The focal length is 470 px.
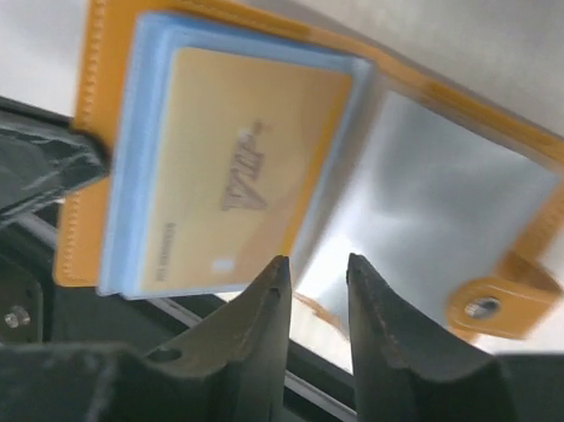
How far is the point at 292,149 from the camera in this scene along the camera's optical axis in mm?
154

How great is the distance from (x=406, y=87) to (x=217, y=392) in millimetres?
129

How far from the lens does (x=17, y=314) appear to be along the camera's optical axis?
0.305 m

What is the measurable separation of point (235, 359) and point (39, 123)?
94 millimetres

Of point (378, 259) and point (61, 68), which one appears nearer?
point (378, 259)

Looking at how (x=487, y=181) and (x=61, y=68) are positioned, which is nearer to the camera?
(x=487, y=181)

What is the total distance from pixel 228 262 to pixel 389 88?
82 mm

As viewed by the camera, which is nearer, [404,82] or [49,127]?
[49,127]

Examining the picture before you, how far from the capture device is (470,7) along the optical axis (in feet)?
0.472

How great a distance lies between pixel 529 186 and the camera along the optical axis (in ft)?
0.470

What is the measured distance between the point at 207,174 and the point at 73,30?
0.404 feet

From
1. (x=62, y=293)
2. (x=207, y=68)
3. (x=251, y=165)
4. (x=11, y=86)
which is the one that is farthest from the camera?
(x=62, y=293)

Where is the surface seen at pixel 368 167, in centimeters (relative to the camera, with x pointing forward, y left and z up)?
(16.1, -3.0, 1.5)

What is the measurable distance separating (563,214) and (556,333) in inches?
1.76

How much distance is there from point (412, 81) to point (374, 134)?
0.022m

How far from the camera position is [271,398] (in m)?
0.103

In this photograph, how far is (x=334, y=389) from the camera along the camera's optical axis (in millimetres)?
221

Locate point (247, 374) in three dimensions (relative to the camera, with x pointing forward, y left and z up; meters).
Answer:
(0.072, 0.005, -0.024)

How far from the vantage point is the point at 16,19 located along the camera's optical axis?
0.237 m

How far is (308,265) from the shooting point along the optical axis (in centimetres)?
19.0

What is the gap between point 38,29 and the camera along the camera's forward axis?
0.232m

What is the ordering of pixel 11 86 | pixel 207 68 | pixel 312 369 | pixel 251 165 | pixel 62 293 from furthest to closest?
pixel 62 293 > pixel 11 86 > pixel 312 369 > pixel 251 165 > pixel 207 68

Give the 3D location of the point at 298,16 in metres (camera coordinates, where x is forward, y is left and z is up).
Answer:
(0.170, -0.006, 0.070)
